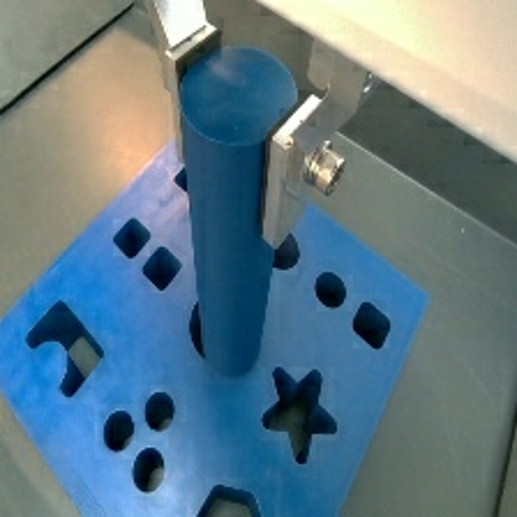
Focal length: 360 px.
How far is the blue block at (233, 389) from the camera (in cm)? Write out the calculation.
Actual size ≈ 24.1 cm
Edges: (23, 297), (366, 447)
Apparent size = √((366 - 23)² + (447 - 297)²) = 374 px
Depth = focal length × actual size / apparent size = 360 × 24.1 / 374 = 23.2 cm
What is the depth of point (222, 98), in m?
0.12
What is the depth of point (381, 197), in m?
0.36
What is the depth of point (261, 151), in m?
0.11
